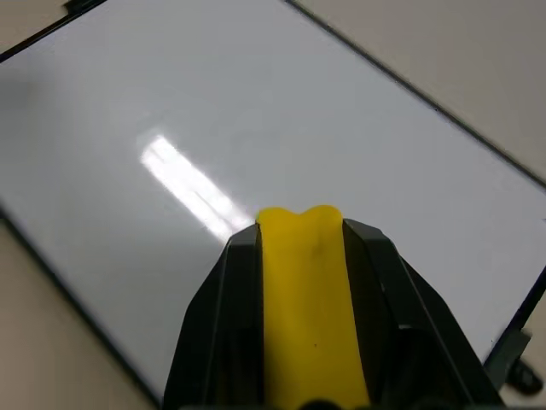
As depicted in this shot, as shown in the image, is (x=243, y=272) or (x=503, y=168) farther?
(x=503, y=168)

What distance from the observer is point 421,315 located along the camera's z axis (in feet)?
0.21

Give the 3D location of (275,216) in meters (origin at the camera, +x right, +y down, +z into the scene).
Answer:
(0.002, 0.004, 0.107)

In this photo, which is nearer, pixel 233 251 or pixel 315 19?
pixel 233 251

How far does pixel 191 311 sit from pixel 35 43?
7.38 inches

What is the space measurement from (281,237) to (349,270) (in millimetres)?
22

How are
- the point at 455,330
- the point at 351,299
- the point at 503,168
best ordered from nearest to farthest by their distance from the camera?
1. the point at 455,330
2. the point at 351,299
3. the point at 503,168

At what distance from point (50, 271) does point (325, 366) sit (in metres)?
0.12

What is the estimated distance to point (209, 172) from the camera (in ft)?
0.53

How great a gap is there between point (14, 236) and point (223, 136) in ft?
0.34

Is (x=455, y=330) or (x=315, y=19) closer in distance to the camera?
(x=455, y=330)

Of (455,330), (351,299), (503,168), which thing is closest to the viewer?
(455,330)

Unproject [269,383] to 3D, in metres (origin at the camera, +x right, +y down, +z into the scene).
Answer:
(0.000, 0.042, 0.078)

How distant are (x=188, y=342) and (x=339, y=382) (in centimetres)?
3.7

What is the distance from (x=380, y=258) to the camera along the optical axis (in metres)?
0.07

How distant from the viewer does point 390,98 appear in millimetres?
180

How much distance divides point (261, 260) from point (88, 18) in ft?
0.60

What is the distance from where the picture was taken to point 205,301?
67 millimetres

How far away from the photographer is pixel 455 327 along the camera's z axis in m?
0.06

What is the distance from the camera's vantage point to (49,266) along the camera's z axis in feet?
0.47

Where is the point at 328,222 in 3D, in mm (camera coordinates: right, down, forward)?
(19, 6, 105)

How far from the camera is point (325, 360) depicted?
0.258 ft

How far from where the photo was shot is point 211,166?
0.16 metres
